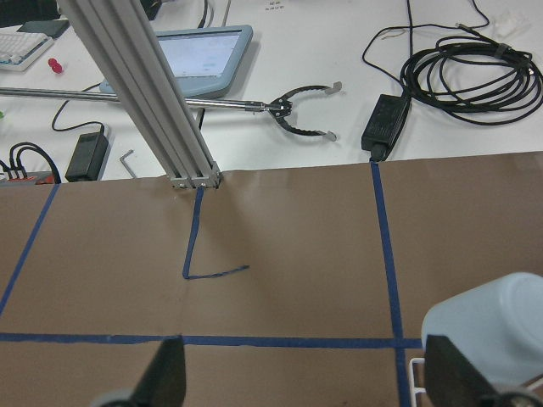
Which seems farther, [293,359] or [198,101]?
[198,101]

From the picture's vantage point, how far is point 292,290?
1.490ft

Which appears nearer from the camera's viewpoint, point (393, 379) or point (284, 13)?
point (393, 379)

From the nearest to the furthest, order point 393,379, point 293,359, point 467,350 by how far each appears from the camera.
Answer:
1. point 467,350
2. point 393,379
3. point 293,359

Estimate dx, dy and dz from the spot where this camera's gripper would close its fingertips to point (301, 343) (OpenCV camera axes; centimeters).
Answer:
(1.8, 9.2, 26.0)

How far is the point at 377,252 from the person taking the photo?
0.448 metres

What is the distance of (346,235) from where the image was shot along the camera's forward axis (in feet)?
1.541

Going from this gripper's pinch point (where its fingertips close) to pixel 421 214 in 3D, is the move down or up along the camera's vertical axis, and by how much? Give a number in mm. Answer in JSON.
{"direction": "up", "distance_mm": 45}

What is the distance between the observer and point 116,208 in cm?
60.6

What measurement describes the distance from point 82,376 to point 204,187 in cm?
28.4

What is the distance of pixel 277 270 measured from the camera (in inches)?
18.61

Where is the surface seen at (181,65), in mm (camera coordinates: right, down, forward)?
(-193, -289, 826)

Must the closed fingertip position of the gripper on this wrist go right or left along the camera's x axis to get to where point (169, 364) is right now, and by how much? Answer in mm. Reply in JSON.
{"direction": "left", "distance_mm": 45}

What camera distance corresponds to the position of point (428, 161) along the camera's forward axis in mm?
487

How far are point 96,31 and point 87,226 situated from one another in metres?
0.330

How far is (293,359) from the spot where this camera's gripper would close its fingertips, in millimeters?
276

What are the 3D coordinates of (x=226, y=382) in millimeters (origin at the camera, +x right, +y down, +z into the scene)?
(-50, 192, 422)

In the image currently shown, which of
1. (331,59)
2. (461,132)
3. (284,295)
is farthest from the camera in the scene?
(331,59)

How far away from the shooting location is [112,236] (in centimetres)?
57.8

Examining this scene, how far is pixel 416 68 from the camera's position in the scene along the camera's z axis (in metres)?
0.645

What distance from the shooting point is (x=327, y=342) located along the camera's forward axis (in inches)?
16.28

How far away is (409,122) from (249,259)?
1.102 ft

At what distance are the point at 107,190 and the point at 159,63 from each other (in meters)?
0.301

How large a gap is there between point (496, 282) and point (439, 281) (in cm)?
12.0

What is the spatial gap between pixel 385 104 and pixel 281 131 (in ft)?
0.589

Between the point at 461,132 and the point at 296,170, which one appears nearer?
the point at 296,170

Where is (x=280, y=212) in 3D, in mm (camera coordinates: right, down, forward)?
(9, 12, 513)
